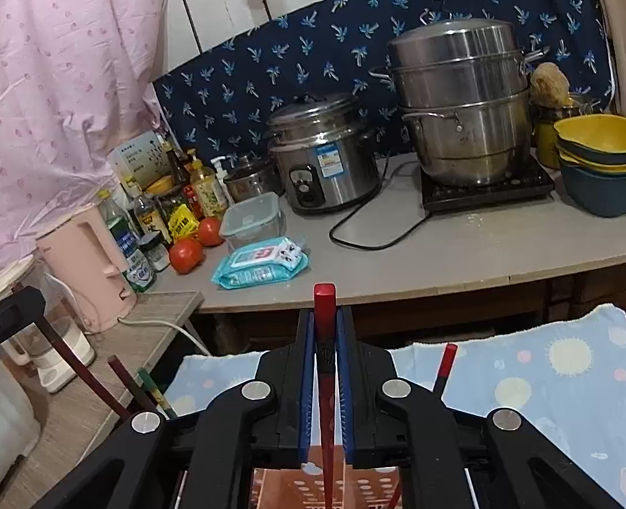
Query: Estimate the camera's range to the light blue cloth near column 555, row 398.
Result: The camera is separated from the light blue cloth near column 555, row 398 by 31.3cm.
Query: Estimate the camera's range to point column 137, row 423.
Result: The camera is separated from point column 137, row 423 by 6.4cm.
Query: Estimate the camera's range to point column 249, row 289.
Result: The camera is separated from point column 249, row 289 by 68.7cm.
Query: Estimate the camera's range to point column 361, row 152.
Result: The camera is separated from point column 361, row 152 by 81.1cm.
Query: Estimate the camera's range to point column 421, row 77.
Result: The camera is separated from point column 421, row 77 by 58.3cm.
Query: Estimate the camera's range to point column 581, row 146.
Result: The camera is separated from point column 581, row 146 by 45.5cm.
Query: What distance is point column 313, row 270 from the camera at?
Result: Point column 313, row 270 sits 67.3cm from the camera.
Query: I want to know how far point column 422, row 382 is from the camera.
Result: Point column 422, row 382 is at a depth of 40.9cm.
